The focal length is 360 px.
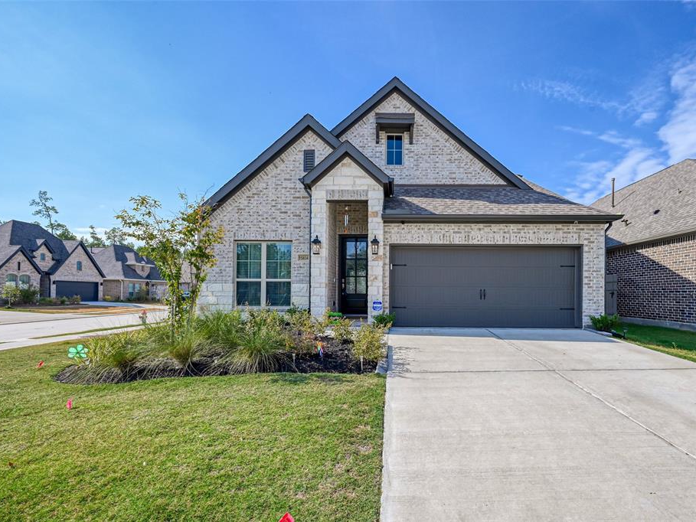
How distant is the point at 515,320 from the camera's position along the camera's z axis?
998 centimetres

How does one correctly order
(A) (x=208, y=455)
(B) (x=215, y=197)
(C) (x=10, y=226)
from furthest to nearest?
(C) (x=10, y=226)
(B) (x=215, y=197)
(A) (x=208, y=455)

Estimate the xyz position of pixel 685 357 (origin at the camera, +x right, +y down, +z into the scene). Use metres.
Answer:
(6.28, 1.79, 6.42)

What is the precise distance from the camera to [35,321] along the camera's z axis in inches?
624

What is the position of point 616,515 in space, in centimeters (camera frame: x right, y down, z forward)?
(179, 169, 232)

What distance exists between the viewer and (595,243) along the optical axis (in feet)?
31.8

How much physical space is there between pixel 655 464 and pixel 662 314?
1098 centimetres

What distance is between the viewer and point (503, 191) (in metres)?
11.9

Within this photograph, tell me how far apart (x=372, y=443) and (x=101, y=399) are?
356cm

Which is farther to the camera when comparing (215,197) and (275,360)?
(215,197)

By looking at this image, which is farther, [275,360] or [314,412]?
[275,360]

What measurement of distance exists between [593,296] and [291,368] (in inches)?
342

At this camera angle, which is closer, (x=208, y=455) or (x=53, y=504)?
(x=53, y=504)

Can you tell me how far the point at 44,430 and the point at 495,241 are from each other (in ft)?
32.0

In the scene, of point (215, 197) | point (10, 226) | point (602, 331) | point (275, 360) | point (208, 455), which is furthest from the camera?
point (10, 226)

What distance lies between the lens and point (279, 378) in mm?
5185

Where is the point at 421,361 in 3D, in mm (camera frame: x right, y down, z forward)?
(1299, 1762, 6217)

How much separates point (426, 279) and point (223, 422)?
7475 millimetres

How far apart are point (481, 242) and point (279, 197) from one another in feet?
20.7

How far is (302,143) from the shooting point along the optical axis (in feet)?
38.0

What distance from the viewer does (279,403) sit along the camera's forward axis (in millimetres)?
4182

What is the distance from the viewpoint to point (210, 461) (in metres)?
2.98

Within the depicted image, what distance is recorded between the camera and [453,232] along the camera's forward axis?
9.98 metres
